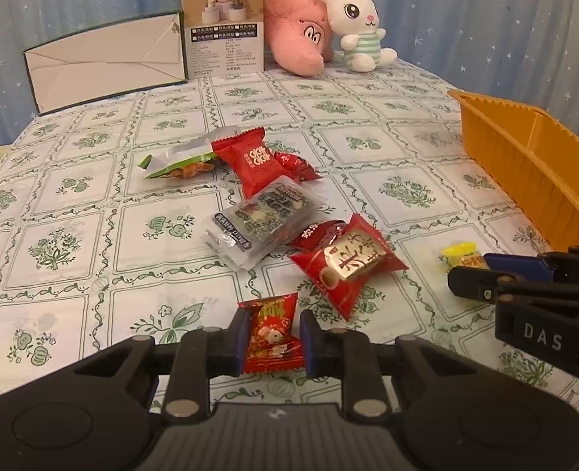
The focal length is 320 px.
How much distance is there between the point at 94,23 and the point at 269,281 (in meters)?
0.85

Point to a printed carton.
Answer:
(222, 26)

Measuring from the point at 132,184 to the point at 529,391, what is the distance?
297mm

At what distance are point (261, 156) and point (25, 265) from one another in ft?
0.69

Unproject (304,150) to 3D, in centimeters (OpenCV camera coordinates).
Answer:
(1.5, -8.5, 31.2)

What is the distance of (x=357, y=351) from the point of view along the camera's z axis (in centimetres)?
8.7

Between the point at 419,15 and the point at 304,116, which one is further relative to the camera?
the point at 419,15

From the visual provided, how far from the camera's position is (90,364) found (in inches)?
2.80

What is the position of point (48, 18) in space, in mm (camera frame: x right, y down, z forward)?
(-655, -605, 539)

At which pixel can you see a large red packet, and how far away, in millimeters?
(347, 264), 173 millimeters

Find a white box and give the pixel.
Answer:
[109, 64]

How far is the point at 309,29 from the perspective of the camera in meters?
0.48

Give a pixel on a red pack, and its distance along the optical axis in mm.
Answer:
(247, 162), 243 mm

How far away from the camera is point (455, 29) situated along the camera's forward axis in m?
0.68

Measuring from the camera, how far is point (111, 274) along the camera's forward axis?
0.623 feet

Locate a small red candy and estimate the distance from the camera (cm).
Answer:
(270,331), 14.1 cm

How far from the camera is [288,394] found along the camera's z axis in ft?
0.48

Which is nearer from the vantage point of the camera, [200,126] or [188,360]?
[188,360]

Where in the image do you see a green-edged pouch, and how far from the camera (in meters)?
(182, 164), 0.248 meters

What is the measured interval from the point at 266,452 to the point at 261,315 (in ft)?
0.33

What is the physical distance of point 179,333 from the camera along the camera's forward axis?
0.17 meters

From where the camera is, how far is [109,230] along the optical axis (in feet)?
0.72

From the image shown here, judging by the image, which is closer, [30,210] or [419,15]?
[30,210]
